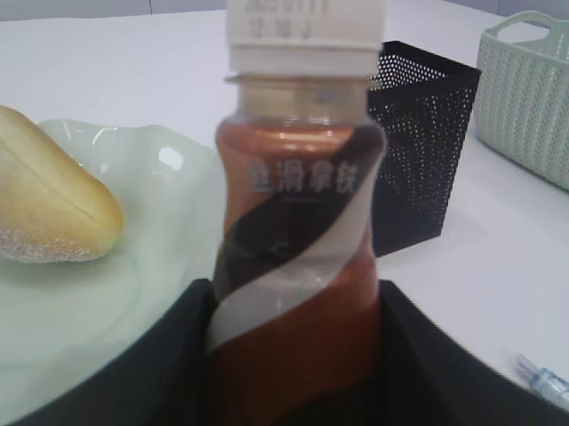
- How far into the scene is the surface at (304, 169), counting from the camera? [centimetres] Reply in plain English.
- The camera is 8.2 cm from the surface at (304, 169).
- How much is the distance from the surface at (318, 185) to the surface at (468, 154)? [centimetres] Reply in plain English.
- Straight line: 34.3 cm.
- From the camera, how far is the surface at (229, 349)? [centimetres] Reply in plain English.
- It's roughly 9.2 cm from the lens.
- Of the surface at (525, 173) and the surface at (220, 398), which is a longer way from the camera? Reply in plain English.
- Probably the surface at (525, 173).
